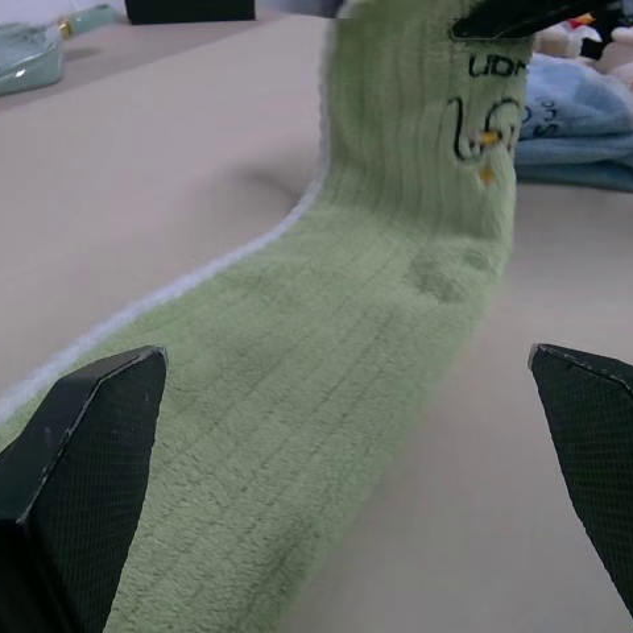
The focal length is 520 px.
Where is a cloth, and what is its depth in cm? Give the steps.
Position in the image: (586, 137)
Endpoints: (584, 184), (602, 75)
Size in the image = sqrt((602 - 584)^2 + (184 - 75)^2) = 110 px
Physical size: about 7.5 cm
Distance from the camera = focal length * physical size / size in the image = 520 * 7.5 / 110 = 35.5 cm
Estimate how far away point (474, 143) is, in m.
0.247
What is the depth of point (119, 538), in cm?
7.6
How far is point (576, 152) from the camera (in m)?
0.334
